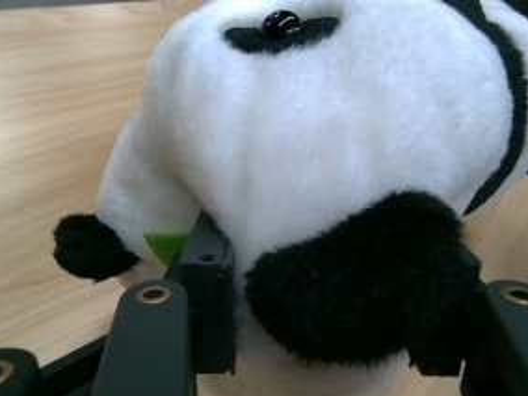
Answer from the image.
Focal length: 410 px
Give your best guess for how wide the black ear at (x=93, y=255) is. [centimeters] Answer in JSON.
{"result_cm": 2.4}
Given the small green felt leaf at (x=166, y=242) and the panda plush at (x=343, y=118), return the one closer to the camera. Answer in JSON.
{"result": "panda plush"}
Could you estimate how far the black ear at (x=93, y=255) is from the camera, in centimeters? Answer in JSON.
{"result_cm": 12.1}
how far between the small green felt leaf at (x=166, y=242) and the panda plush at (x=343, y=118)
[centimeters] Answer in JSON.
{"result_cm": 6.4}
